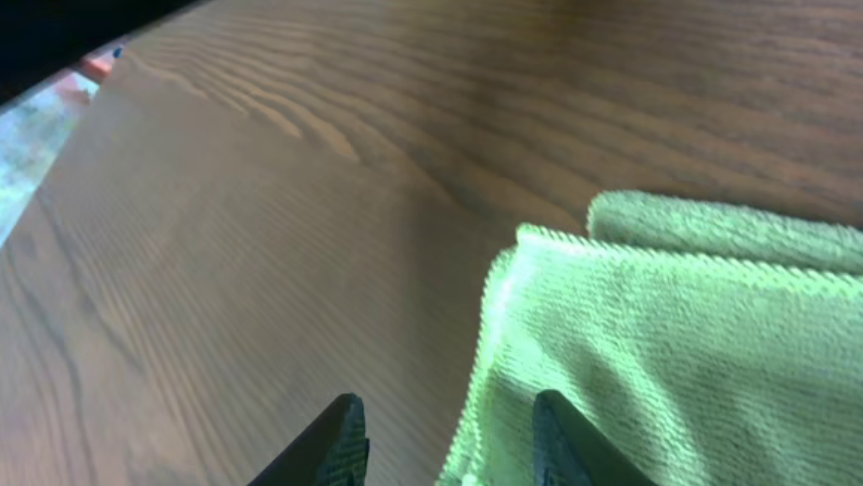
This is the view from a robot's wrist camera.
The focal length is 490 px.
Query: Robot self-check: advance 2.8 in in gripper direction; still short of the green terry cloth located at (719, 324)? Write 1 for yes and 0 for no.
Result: 0
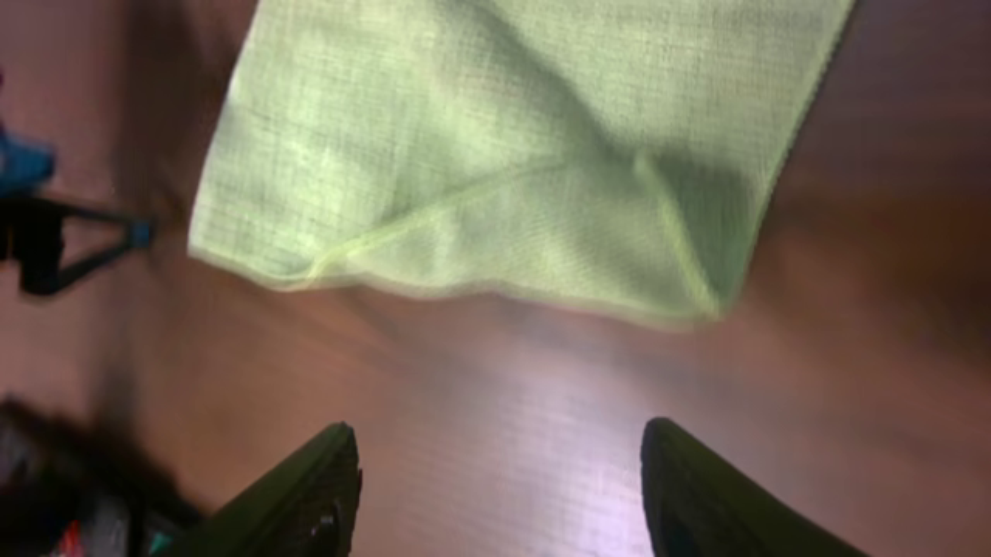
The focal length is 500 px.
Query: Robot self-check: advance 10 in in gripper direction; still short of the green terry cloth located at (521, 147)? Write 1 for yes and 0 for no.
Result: 0
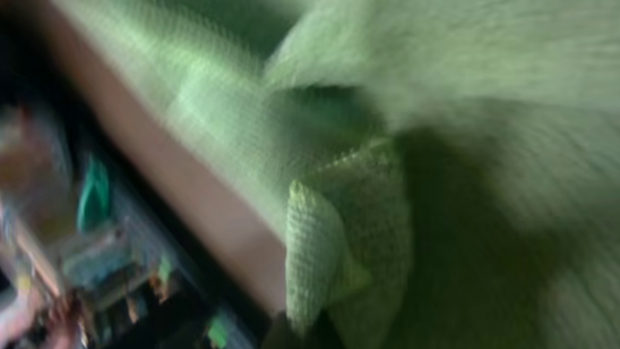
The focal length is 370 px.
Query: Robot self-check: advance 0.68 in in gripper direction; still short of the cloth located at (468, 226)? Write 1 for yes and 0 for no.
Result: 1
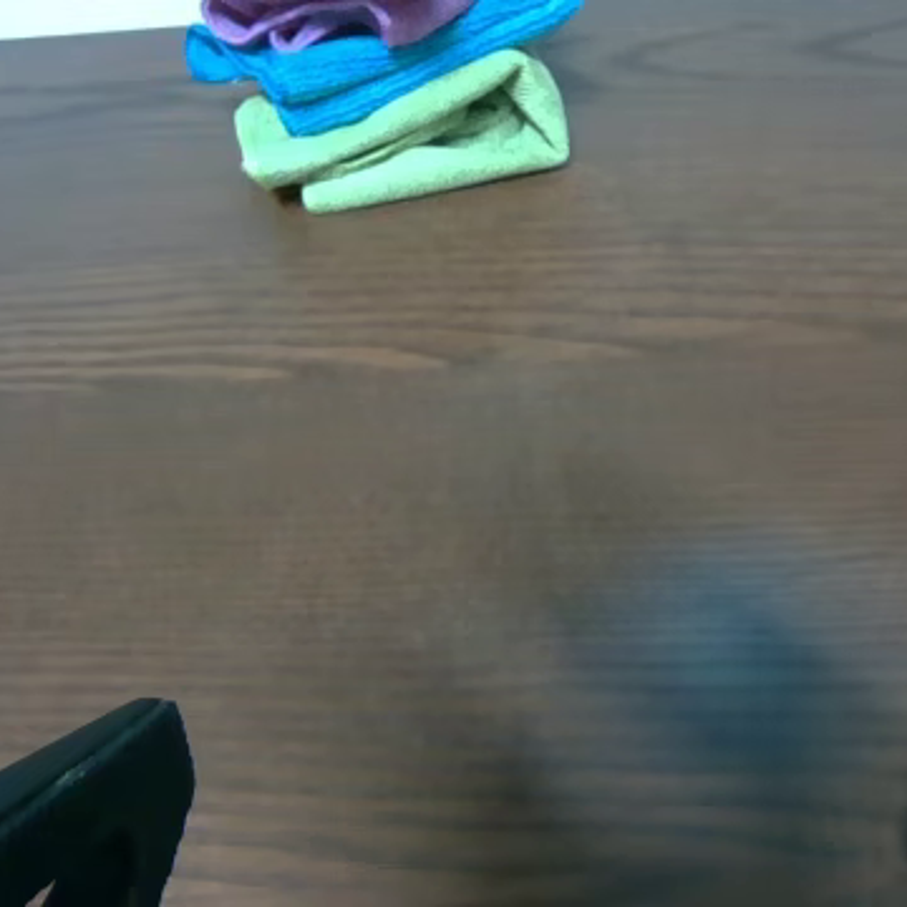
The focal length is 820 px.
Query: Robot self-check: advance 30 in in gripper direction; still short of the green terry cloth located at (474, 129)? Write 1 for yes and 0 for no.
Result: 0
